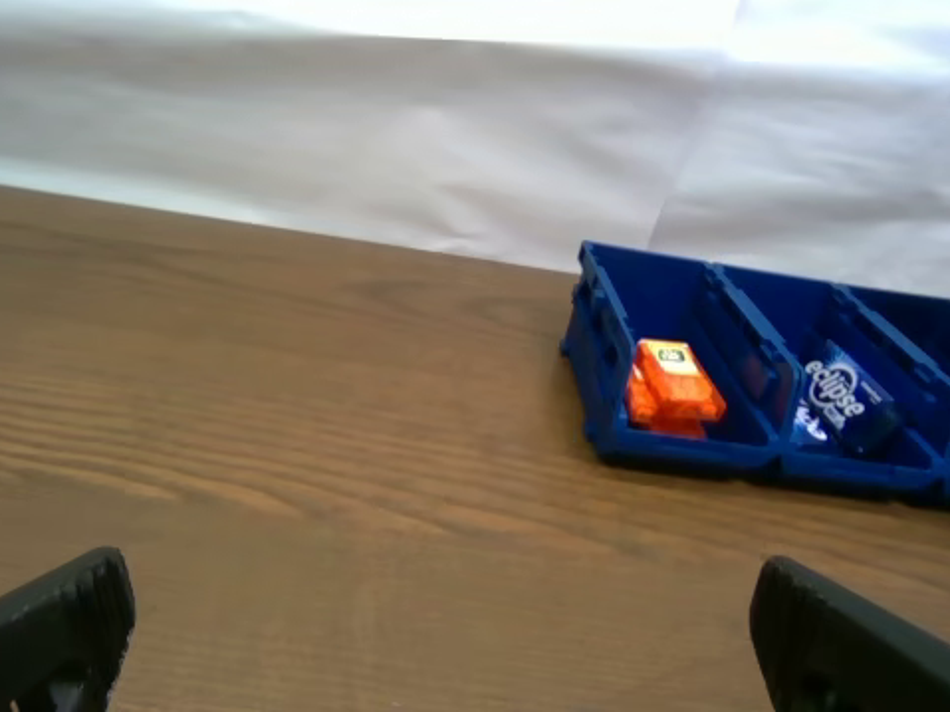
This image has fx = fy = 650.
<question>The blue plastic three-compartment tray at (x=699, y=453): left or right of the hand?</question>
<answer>right</answer>
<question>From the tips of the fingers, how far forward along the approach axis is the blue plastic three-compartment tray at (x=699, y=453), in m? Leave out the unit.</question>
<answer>0.246</answer>
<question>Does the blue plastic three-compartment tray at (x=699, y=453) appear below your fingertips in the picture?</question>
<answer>no</answer>
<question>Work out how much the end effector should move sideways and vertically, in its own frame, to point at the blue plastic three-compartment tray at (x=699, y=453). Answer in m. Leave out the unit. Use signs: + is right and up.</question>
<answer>(0.140, -0.141)</answer>
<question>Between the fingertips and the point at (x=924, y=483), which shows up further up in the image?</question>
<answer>the point at (x=924, y=483)</answer>
